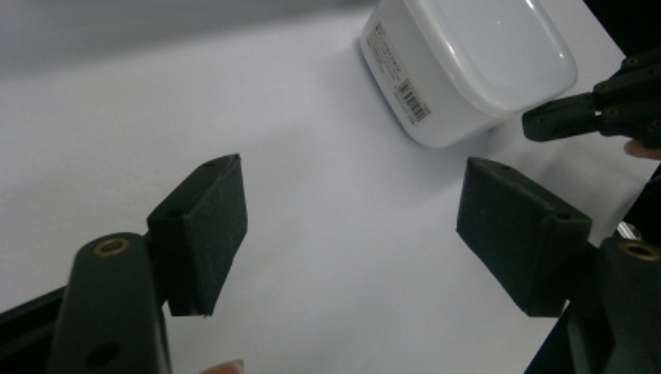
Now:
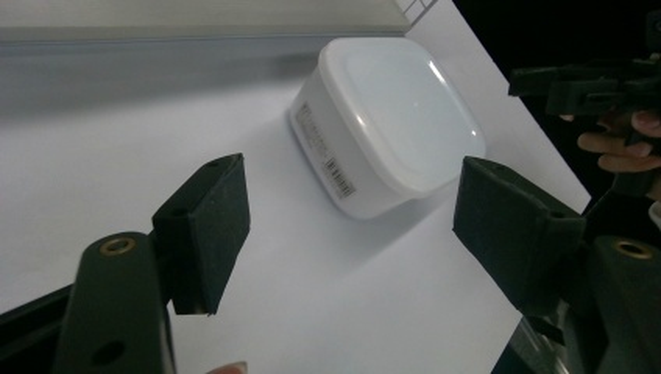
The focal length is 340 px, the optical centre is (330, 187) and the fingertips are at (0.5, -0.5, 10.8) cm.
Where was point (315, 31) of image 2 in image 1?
out of view
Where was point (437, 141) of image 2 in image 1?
[521, 58]
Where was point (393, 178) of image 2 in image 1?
[477, 95]
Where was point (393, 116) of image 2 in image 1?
[474, 30]
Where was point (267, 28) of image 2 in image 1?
out of view
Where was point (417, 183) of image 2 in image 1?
[502, 100]
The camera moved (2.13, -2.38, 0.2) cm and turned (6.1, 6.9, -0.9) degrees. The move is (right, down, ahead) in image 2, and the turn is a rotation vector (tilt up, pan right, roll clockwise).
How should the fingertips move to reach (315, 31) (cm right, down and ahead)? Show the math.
Match in image 1: out of view, so can't triangulate
Depth by eye: about 30.0 cm
Right of the camera = (x - centre x) * depth / focal length = (315 - 330) * 30.0 / 340 = -1.3 cm
Down from the camera = (y - centre y) * depth / focal length = (31 - 187) * 30.0 / 340 = -13.8 cm
From the fingertips = (right, down, depth) - fingertips = (-1.3, -13.8, 30.0) - (0.5, -0.5, 10.8) = (-1.8, -13.3, 19.2) cm
Is that point where the fingertips would close? no
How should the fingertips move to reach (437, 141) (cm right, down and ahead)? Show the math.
Match in image 1: (521, 58)
Lens distortion: small
Without the rotation = (521, 58) rotated by (-6.1, -6.9, 0.9) degrees = (467, 106)
Parallax in y = 106 - 141 = -35 px
Pixels from centre = 106 - 187 = -81 px
Depth = (focal length * move down - pixels from centre * move ahead) / parallax = (340 * (-2.38) - (-81) * 0.2) / (-35) = (-809.2 - (-16.2)) / (-35) = -793 / (-35) = 22.7 cm
Right of the camera = (x - centre x) * depth / focal length = (437 - 330) * 22.7 / 340 = 7.1 cm
Down from the camera = (y - centre y) * depth / focal length = (141 - 187) * 22.7 / 340 = -3.1 cm
From the fingertips = (right, down, depth) - fingertips = (7.1, -3.1, 22.7) - (0.5, -0.5, 10.8) = (6.6, -2.6, 11.9) cm
Is that point where the fingertips would close? no
